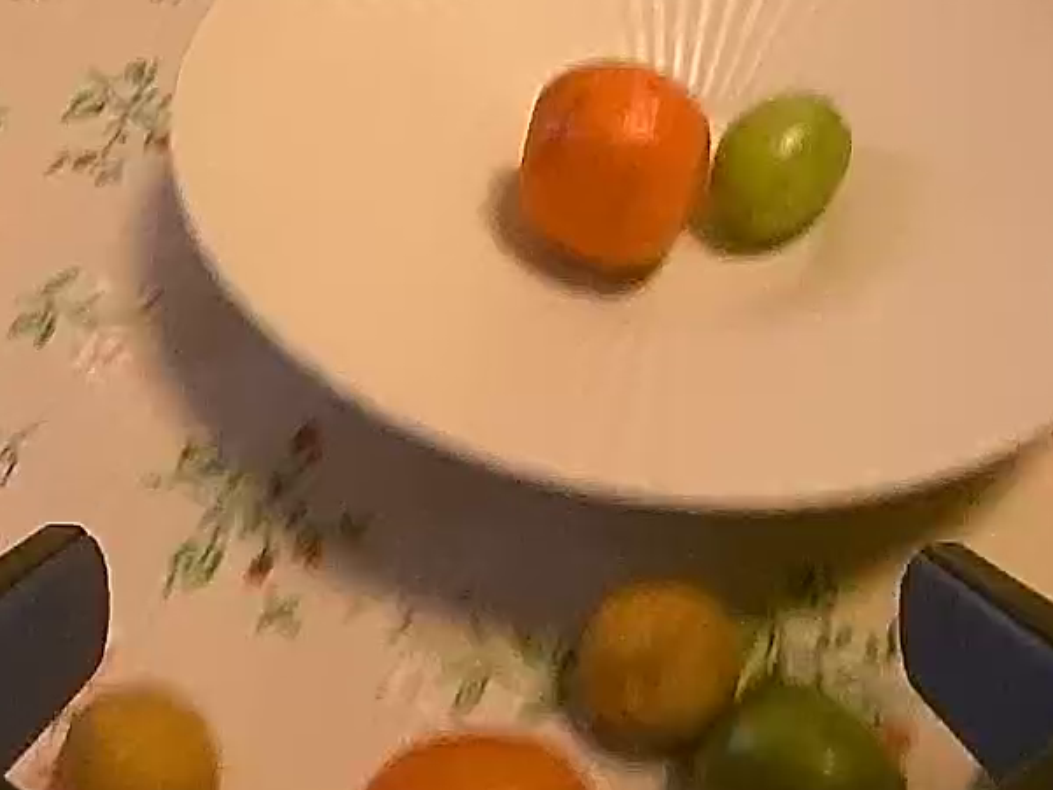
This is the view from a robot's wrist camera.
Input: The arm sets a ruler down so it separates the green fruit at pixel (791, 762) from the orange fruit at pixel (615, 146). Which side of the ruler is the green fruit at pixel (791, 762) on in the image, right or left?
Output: right
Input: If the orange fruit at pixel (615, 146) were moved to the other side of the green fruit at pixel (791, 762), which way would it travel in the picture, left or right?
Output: right
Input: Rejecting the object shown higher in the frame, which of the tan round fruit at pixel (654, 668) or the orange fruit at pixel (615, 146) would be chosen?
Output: the tan round fruit
